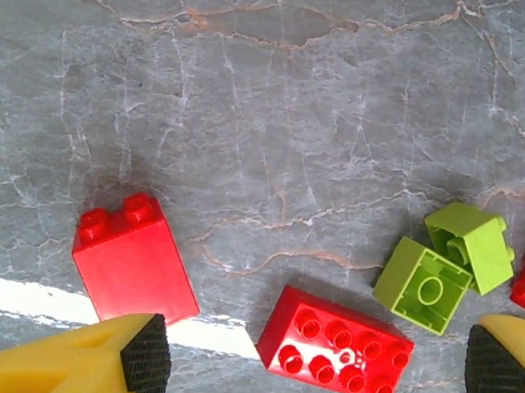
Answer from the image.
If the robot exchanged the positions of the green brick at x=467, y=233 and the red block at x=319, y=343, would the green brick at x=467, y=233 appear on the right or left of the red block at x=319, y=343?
left
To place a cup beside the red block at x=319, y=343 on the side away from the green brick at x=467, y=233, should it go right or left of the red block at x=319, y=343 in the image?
left
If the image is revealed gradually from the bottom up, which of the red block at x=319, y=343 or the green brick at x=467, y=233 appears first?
the red block
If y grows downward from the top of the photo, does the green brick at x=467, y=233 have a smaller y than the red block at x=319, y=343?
yes
